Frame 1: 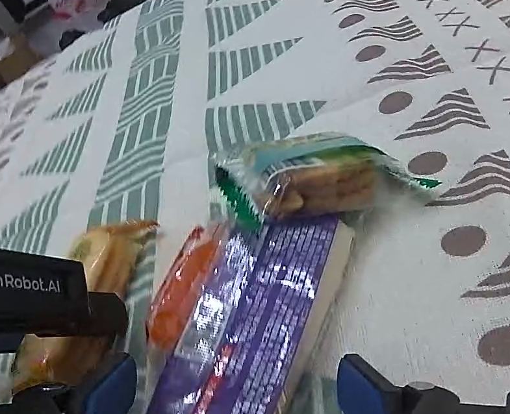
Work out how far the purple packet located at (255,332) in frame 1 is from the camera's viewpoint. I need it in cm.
14.7 cm
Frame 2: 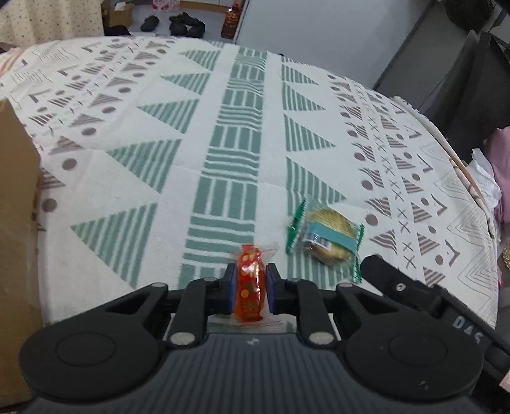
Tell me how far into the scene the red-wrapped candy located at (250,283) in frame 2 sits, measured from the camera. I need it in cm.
13.4 cm
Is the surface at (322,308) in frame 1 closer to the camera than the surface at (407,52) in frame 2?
Yep
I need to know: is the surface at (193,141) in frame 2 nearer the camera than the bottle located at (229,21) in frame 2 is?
Yep
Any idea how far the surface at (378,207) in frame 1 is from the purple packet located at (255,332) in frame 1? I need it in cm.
8.0 cm
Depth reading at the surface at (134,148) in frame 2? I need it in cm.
20.5 cm
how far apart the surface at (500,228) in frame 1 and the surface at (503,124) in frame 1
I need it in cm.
5.8 cm
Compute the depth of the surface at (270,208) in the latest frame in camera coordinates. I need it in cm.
20.9 cm
